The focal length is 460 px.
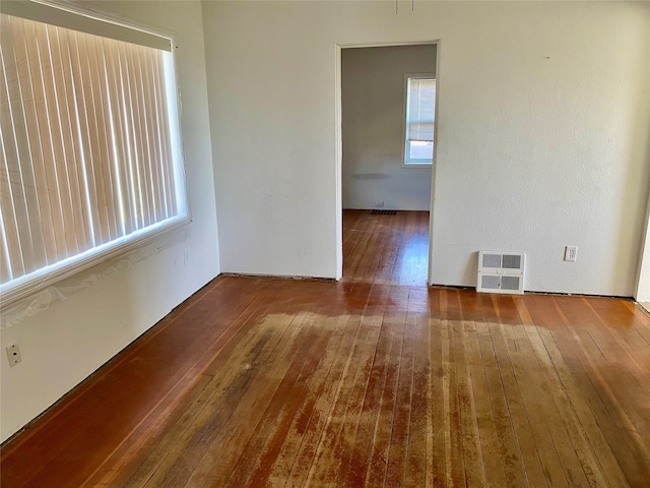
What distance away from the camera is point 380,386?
8.11 feet

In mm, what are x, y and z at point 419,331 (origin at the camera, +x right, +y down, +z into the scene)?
(636, 589, 3111)

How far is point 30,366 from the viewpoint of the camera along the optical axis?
2186mm

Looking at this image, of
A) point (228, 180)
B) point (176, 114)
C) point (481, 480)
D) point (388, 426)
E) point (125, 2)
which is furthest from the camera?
point (228, 180)

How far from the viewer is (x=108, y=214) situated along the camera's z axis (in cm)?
271

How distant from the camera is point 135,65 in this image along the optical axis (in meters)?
2.89

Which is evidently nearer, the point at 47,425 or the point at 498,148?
the point at 47,425

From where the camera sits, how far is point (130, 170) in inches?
114

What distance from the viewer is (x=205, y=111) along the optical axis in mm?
3834

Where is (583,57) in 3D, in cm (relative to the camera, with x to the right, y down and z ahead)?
(181, -130, 325)

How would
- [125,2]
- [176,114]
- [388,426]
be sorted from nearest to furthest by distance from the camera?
[388,426] → [125,2] → [176,114]

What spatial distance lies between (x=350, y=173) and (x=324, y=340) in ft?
15.1

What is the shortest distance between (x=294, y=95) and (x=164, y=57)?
1.02m

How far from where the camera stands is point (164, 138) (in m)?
3.25

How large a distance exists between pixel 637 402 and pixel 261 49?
3.40 metres

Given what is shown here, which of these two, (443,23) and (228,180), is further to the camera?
(228,180)

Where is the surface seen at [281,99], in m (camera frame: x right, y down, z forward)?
(-0.35, -1.17, 3.77)

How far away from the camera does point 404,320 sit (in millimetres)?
3289

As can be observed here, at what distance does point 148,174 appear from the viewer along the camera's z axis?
121 inches

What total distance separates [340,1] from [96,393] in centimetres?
312

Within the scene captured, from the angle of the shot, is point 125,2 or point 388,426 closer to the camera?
point 388,426

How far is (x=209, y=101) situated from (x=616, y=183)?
10.6ft

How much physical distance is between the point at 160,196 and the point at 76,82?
990 millimetres
